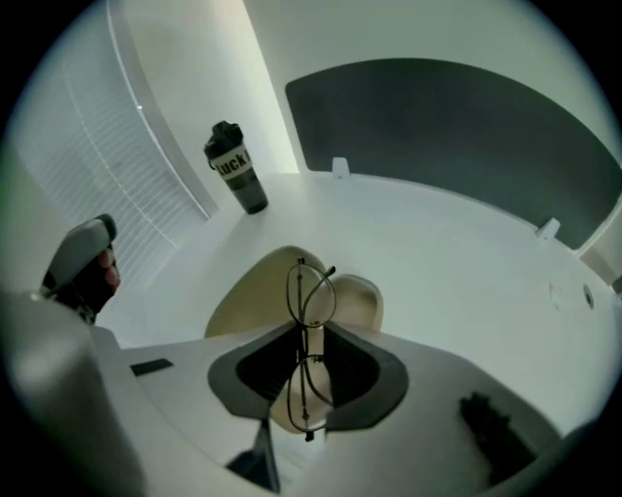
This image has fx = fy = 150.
1. I want the one farther from the camera, the worktop @ (447,253) or the dark lidded bottle @ (237,168).
the dark lidded bottle
2. Camera-to-point at (344,255) range?
about 21.6 centimeters
3. How far back is the point at (328,134) relative to the point at (419,317), as seen by the camera?
about 14.7 centimeters
4. How far does the point at (316,248) lie from the point of view of this shot?
about 23.7 centimeters
5. I want to know how far the point at (277,162) is from the camera.
about 56.7 centimeters
